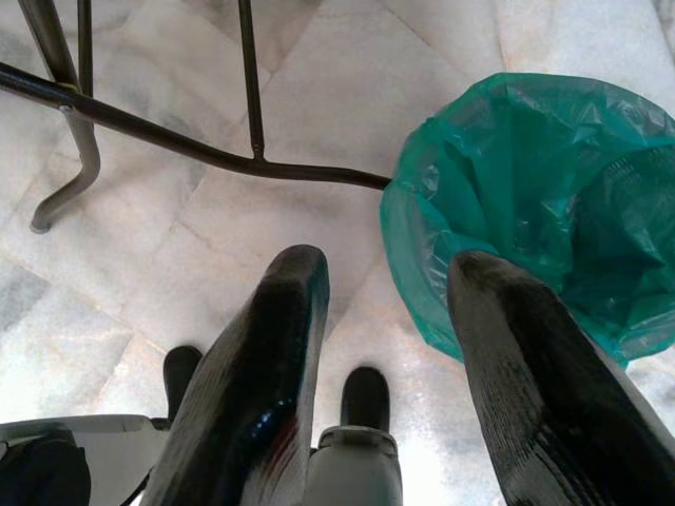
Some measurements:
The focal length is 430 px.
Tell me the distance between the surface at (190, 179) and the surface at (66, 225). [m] 0.228 meters
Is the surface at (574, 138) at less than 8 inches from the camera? no
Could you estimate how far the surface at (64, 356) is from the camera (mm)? 686 millimeters
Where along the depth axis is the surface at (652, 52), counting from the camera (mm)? 711 millimeters
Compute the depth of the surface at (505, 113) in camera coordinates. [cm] 41.1 centimeters
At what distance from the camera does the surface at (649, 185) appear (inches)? 16.3 inches
